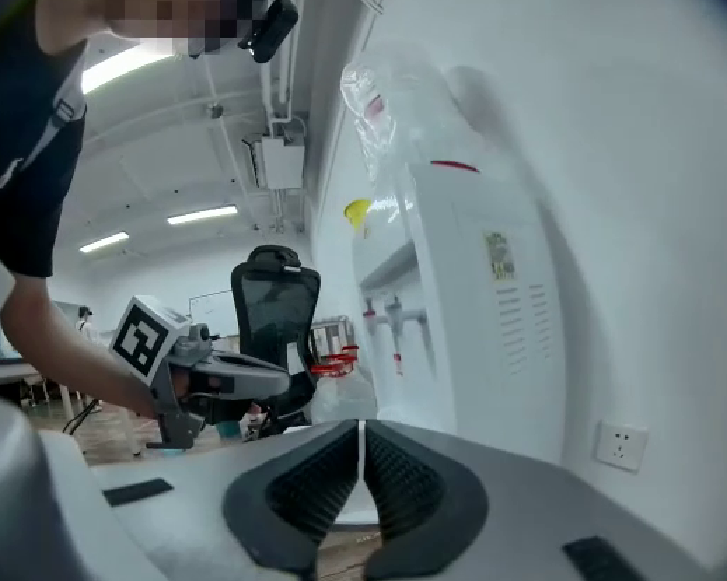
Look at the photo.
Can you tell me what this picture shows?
A gripper's view of a white-walled room with a water dispenser, a black office chair and a person holding a grey device with a black-and-white marker on it.
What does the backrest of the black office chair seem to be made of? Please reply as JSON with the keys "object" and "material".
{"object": "office chair backrest", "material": "mesh"}
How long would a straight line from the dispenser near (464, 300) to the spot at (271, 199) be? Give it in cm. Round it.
425 centimeters
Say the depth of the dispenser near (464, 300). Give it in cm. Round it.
23 centimeters
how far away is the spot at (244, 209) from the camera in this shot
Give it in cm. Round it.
369 centimeters
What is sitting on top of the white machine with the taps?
A large water bottle wrapped in clear plastic is on top of it.
